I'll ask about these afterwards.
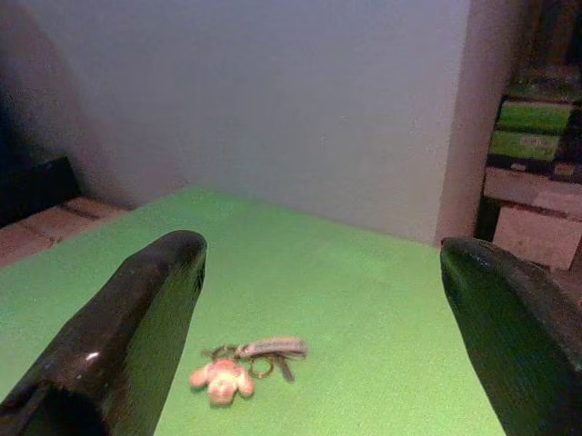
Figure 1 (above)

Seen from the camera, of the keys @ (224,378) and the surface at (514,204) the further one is the surface at (514,204).
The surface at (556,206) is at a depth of 807 millimeters.
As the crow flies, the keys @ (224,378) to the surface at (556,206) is 819 millimeters.
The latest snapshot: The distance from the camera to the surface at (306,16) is 451 millimeters.
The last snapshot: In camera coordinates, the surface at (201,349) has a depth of 354 millimeters.
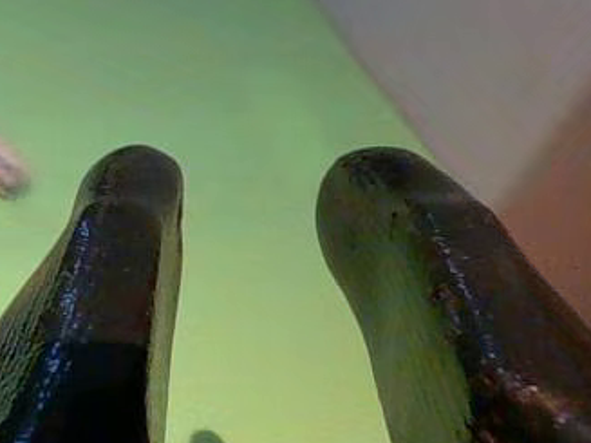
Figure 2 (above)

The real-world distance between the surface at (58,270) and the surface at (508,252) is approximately 43 millimeters.
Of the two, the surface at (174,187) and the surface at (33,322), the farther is the surface at (174,187).
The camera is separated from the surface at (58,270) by 68 millimeters.
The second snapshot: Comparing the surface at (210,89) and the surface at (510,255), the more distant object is the surface at (210,89).
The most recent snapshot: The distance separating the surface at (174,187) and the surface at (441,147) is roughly 356 millimeters.
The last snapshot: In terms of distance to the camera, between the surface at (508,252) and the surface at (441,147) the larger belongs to the surface at (441,147).
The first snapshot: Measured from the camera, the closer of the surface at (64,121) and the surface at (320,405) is the surface at (320,405).
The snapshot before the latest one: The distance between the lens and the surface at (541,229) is 824 millimeters.
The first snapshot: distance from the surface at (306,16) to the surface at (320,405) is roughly 428 millimeters
